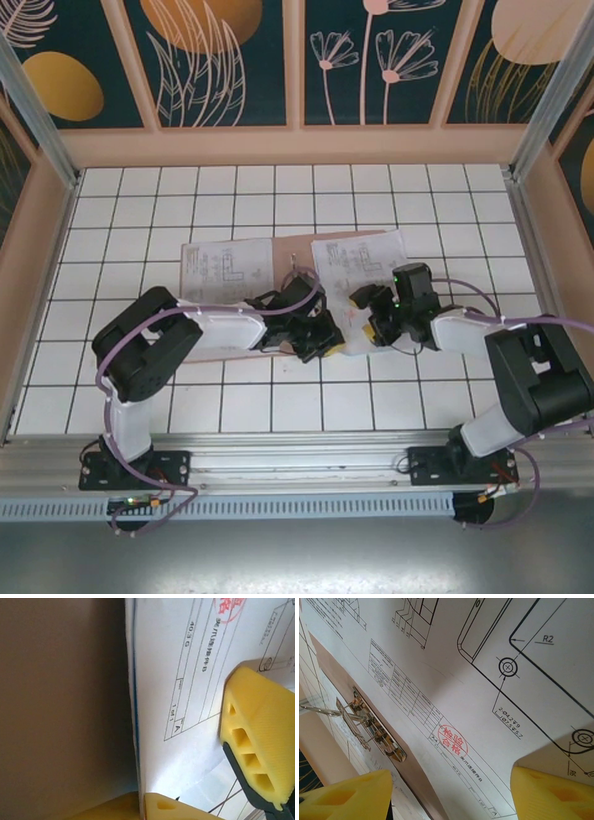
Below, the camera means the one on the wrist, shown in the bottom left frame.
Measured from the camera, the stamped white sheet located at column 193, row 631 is 8 centimeters away.
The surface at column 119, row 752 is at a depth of 9 centimeters.
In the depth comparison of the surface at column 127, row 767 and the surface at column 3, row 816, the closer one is the surface at column 3, row 816.
